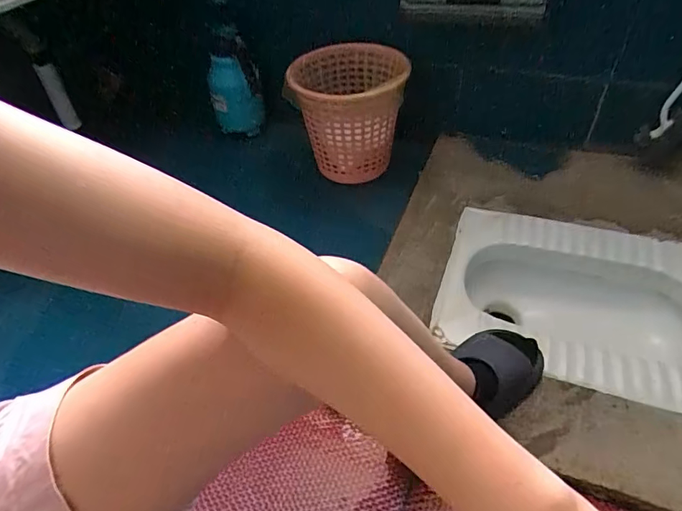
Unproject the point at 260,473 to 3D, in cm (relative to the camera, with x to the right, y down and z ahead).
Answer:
(-11.7, 32.0, 65.6)

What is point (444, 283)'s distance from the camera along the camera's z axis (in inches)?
38.20

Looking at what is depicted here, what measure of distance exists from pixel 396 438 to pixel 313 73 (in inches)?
40.66

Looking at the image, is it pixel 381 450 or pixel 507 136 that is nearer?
pixel 381 450

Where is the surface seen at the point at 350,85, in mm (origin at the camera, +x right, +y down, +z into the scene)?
(24, -426, 1118)

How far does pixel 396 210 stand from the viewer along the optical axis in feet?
3.726

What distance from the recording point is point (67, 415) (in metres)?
0.326

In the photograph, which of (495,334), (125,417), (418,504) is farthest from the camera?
(495,334)

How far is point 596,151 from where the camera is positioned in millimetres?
1066

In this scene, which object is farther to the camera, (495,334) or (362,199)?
(362,199)

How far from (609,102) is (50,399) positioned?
1109mm

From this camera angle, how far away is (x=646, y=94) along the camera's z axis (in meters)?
0.936

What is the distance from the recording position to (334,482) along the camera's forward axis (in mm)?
643

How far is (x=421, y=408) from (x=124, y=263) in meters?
0.169

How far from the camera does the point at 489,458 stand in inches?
8.83

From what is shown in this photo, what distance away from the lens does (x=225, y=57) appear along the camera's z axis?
3.521 ft

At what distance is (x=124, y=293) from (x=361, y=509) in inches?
20.69

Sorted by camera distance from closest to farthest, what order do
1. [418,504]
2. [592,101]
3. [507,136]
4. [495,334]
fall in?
[418,504] → [495,334] → [592,101] → [507,136]

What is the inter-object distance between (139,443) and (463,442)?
224 mm

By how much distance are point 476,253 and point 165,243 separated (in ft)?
2.660

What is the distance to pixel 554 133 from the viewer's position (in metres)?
1.074

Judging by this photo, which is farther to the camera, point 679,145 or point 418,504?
point 679,145

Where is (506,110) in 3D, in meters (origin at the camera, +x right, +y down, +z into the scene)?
(0.368, -0.322, 0.996)
